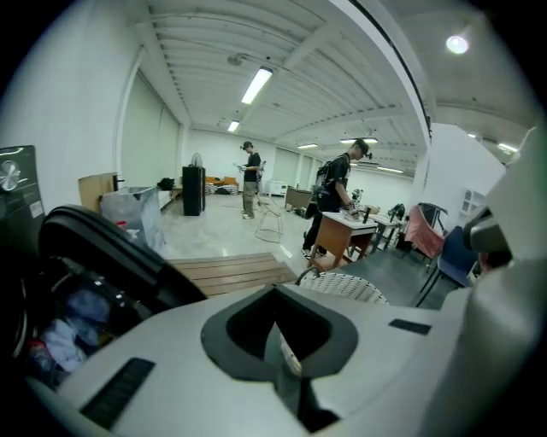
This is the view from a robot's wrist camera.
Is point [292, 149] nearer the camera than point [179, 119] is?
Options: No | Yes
No
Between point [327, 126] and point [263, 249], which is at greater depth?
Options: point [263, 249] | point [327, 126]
point [327, 126]
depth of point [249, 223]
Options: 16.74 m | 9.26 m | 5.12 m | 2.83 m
2.83 m
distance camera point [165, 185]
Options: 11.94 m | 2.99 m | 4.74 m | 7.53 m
2.99 m
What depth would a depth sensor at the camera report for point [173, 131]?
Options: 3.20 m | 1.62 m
3.20 m
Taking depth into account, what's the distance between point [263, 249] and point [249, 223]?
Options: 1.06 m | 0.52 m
1.06 m
